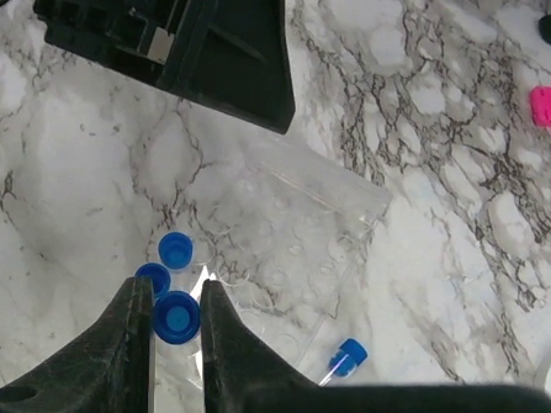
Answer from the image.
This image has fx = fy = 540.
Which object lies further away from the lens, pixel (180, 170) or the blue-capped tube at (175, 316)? pixel (180, 170)
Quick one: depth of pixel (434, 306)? around 29.3cm
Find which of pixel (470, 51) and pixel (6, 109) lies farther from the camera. pixel (470, 51)
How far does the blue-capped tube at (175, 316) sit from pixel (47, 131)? around 21.3cm
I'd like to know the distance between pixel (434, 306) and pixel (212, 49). around 18.6cm
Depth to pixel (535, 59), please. around 37.5cm
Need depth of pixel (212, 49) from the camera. around 17.8cm
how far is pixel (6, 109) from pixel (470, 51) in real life around 29.5cm
